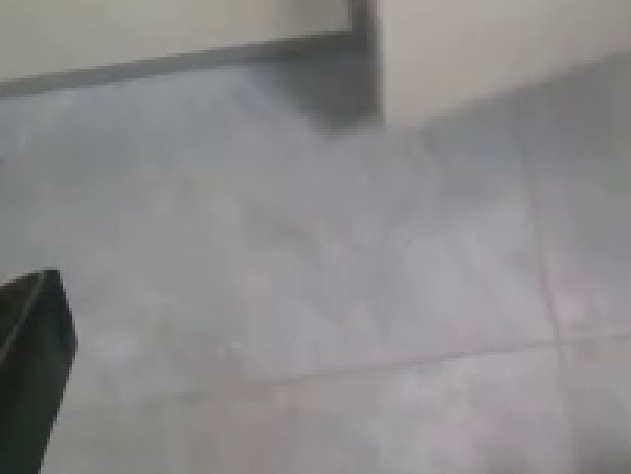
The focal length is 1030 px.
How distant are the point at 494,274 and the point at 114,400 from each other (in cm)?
29.9

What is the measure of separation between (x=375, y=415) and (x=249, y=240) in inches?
6.53

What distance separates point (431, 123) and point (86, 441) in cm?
35.8

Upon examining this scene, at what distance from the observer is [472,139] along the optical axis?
0.814 m

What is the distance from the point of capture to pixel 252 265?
0.795 metres

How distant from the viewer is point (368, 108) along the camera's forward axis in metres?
0.832

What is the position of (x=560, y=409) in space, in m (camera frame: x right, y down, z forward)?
(0.179, 0.127, 0.744)

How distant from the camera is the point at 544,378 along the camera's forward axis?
75.3 cm

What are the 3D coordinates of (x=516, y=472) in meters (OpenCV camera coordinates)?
(0.145, 0.171, 0.731)

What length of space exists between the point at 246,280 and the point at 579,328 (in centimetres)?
25.3

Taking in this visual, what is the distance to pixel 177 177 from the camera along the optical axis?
0.819 meters

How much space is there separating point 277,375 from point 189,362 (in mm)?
66

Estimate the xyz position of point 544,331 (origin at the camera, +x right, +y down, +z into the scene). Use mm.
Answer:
(171, 71, 764)

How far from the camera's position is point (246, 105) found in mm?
833

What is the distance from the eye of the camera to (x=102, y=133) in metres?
0.834

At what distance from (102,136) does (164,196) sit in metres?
0.071

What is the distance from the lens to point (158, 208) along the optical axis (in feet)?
2.667

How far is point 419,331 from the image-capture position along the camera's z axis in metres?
0.771
